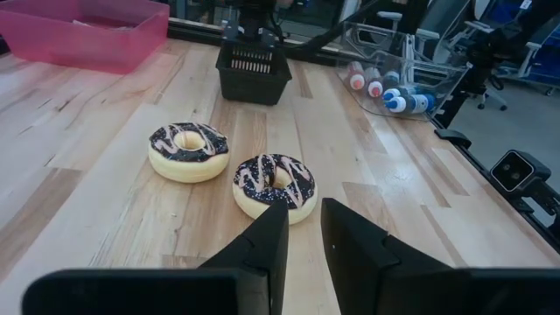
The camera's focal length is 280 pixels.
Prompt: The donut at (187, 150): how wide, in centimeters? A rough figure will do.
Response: 8

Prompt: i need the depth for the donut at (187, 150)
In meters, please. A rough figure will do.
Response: 0.28

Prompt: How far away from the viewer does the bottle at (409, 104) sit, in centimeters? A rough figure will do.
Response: 52

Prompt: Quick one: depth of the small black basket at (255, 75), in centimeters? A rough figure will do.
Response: 41

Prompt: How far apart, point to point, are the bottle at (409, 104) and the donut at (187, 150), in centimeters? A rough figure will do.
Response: 41

